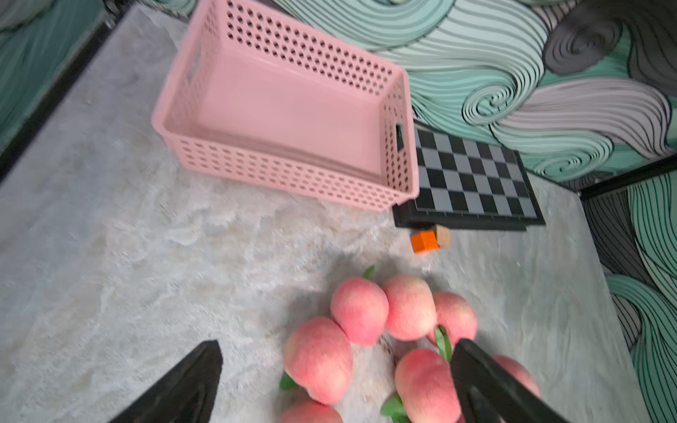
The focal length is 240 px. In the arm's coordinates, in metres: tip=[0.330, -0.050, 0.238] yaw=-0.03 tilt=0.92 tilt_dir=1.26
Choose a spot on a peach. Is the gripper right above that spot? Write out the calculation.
Peach: at (318, 353)
Going straight down, the gripper lands at: (271, 331)
Error right in the image ≈ 0.043 m
Error up in the image ≈ -0.019 m
Image right, in the arm's axes = (cos(yaw), sin(yaw)) = (cos(-0.03), sin(-0.03)) = (1.000, -0.030)
Image up, in the arm's axes = (-sin(yaw), cos(yaw)) = (0.030, 1.000)
Move = error right × image right + error up × image up = 0.043 × (1.000, -0.030) + (-0.019) × (0.030, 1.000) = (0.042, -0.020) m
Target = tip + move = (0.330, -0.050) + (0.042, -0.020) = (0.372, -0.070) m
Distance to move = √(0.042² + (-0.020)²) = 0.047 m
Lined up (within 0.02 m)? 0.047 ≥ 0.02, so no
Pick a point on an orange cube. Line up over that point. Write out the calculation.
Orange cube: at (424, 241)
Going straight down, the gripper lands at: (271, 331)
Error right in the image ≈ 0.235 m
Error up in the image ≈ 0.125 m
Image right, in the arm's axes = (cos(yaw), sin(yaw)) = (cos(-0.03), sin(-0.03)) = (1.000, -0.030)
Image up, in the arm's axes = (-sin(yaw), cos(yaw)) = (0.030, 1.000)
Move = error right × image right + error up × image up = 0.235 × (1.000, -0.030) + 0.125 × (0.030, 1.000) = (0.239, 0.118) m
Target = tip + move = (0.330, -0.050) + (0.239, 0.118) = (0.569, 0.068) m
Distance to move = √(0.239² + 0.118²) = 0.267 m
Lined up already (within 0.02 m)? 0.267 ≥ 0.02, so no
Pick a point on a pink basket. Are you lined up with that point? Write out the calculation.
Pink basket: at (283, 109)
Going straight down, the gripper lands at: (271, 331)
Error right in the image ≈ -0.013 m, ignoring height (the point only appears right of the landing spot because of the viewpoint)
Error up in the image ≈ 0.328 m
Image right, in the arm's axes = (cos(yaw), sin(yaw)) = (cos(-0.03), sin(-0.03)) = (1.000, -0.030)
Image up, in the arm's axes = (-sin(yaw), cos(yaw)) = (0.030, 1.000)
Move = error right × image right + error up × image up = -0.013 × (1.000, -0.030) + 0.328 × (0.030, 1.000) = (-0.003, 0.328) m
Target = tip + move = (0.330, -0.050) + (-0.003, 0.328) = (0.327, 0.278) m
Distance to move = √((-0.003)² + 0.328²) = 0.328 m
Lined up (within 0.02 m)? 0.328 ≥ 0.02, so no
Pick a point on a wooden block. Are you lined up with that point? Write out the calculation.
Wooden block: at (443, 232)
Going straight down, the gripper lands at: (271, 331)
Error right in the image ≈ 0.276 m
Error up in the image ≈ 0.143 m
Image right, in the arm's axes = (cos(yaw), sin(yaw)) = (cos(-0.03), sin(-0.03)) = (1.000, -0.030)
Image up, in the arm's axes = (-sin(yaw), cos(yaw)) = (0.030, 1.000)
Move = error right × image right + error up × image up = 0.276 × (1.000, -0.030) + 0.143 × (0.030, 1.000) = (0.280, 0.135) m
Target = tip + move = (0.330, -0.050) + (0.280, 0.135) = (0.610, 0.085) m
Distance to move = √(0.280² + 0.135²) = 0.311 m
Lined up (within 0.02 m)? 0.311 ≥ 0.02, so no
